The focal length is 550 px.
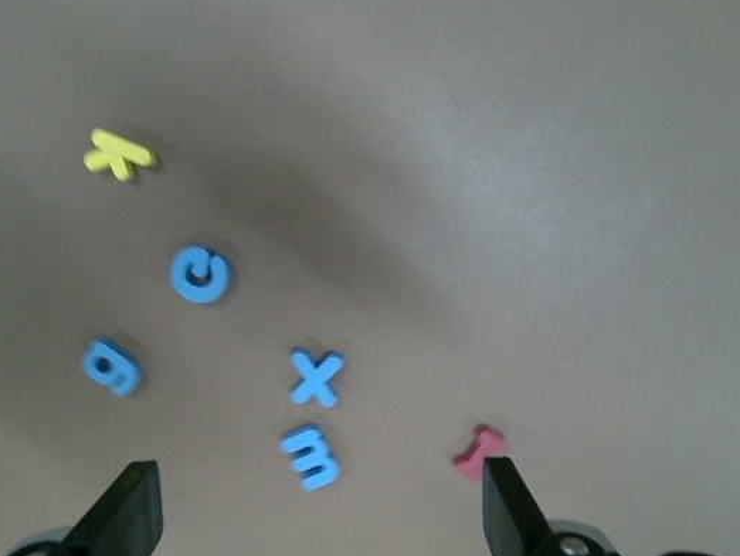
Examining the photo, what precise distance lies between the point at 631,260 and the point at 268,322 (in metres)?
0.204

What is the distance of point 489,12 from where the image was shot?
0.274 m

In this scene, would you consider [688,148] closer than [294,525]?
Yes

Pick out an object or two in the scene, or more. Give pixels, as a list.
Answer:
- dark red character (478,451)

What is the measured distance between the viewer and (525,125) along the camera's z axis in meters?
0.286

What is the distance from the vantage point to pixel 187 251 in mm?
301

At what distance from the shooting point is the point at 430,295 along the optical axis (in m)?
0.308

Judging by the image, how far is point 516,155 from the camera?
0.290m

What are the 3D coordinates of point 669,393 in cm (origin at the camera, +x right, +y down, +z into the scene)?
(17.1, 6.6, 31.6)

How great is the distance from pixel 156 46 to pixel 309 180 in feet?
0.351

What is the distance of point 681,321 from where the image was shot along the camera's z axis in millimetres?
306

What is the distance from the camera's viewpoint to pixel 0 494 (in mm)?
348

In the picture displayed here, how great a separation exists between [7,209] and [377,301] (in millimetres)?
218

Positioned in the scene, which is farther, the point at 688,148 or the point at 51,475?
the point at 51,475

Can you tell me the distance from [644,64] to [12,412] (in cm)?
41.3

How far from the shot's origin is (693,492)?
329 millimetres

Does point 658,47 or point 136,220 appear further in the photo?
point 136,220

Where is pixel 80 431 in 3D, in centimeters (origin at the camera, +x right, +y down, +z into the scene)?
(-18.0, 9.5, 33.6)
